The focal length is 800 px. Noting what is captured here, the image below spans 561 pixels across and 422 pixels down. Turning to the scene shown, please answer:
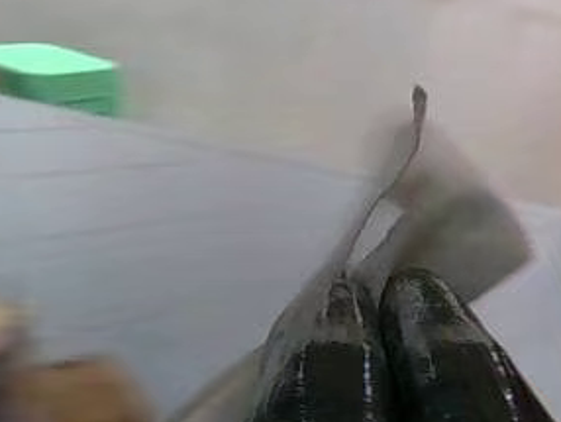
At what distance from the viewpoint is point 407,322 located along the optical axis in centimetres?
8.2

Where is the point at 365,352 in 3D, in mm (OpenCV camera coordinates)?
(8, 13, 75)

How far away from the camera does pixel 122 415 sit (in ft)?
0.948

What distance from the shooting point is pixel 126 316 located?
41.5cm

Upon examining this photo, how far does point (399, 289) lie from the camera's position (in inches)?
3.60

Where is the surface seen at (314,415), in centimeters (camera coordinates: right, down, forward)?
(0.3, 1.7, 6.5)

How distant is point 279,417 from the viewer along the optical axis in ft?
0.215

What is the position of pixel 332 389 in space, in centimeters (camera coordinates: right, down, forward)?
(0.5, 1.5, 6.8)

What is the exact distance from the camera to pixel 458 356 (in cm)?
7.3

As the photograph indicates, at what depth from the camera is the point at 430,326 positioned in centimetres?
8.0

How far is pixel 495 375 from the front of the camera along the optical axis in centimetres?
7.1

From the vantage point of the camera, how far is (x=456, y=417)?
0.066 meters

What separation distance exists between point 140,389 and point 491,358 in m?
0.301
